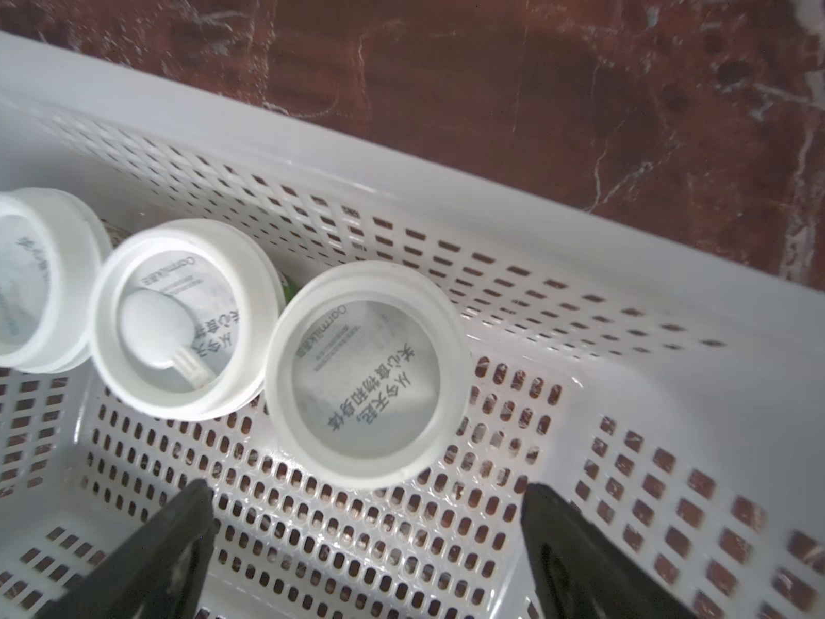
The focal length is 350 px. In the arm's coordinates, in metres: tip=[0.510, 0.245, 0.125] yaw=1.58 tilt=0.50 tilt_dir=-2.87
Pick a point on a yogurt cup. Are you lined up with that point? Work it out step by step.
Yogurt cup: pixel (359, 376)
Spot straight below the gripper: (375, 470)
Gap right in the image ≈ -0.007 m
Gap up in the image ≈ 0.028 m
Image right, in the arm's axes = (cos(yaw), sin(yaw)) = (cos(1.58), sin(1.58)) = (-0.009, 1.000)
Image up, in the arm's axes = (-sin(yaw), cos(yaw)) = (-1.000, -0.009)
Move = gap right × image right + gap up × image up = -0.007 × (-0.009, 1.000) + 0.028 × (-1.000, -0.009) = (-0.028, -0.007) m
New position = tip + move = (0.510, 0.245) + (-0.028, -0.007) = (0.482, 0.238) m
Distance to move = √((-0.028)² + (-0.007)²) = 0.029 m
Lined up (within 0.02 m)? 0.029 ≥ 0.02, so no
